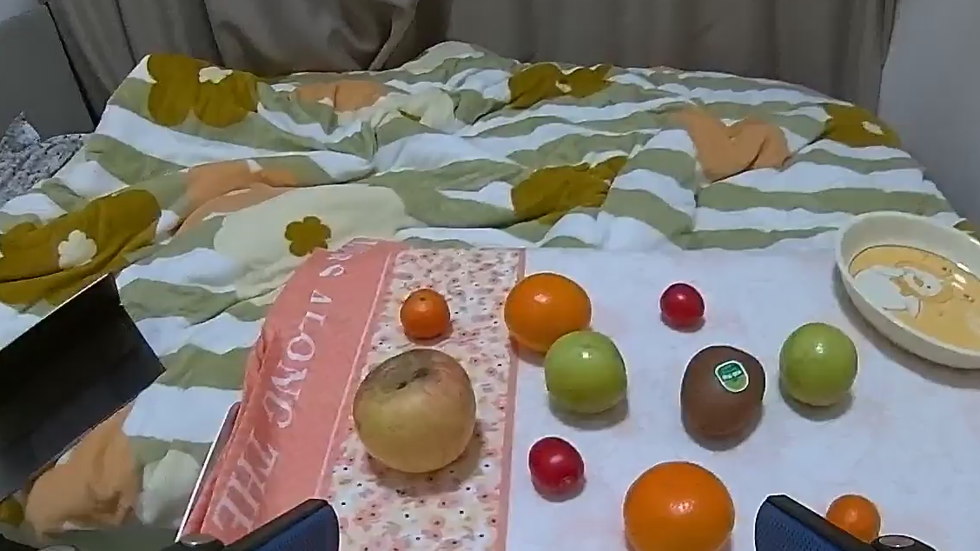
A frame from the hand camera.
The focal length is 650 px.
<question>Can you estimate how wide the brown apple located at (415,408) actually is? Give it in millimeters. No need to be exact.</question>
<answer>69 mm</answer>
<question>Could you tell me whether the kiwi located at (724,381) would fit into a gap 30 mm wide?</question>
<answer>no</answer>
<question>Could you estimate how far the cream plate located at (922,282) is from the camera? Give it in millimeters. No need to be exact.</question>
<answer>512 mm</answer>
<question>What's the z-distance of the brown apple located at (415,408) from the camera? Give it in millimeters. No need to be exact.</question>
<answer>344 mm</answer>
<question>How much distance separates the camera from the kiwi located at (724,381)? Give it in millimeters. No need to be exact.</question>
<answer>382 mm</answer>
